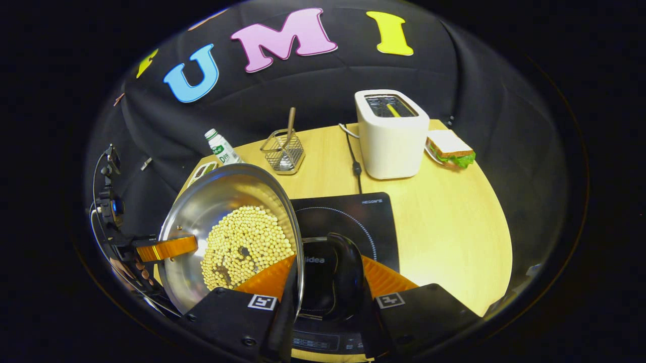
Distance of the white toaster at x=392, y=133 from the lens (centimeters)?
25 cm
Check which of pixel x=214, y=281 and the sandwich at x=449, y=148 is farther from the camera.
The sandwich at x=449, y=148
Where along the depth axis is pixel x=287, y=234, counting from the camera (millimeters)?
185 mm
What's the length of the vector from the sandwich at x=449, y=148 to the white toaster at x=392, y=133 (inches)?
7 in
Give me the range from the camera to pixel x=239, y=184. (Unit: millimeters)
213 mm
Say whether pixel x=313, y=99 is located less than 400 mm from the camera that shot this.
No
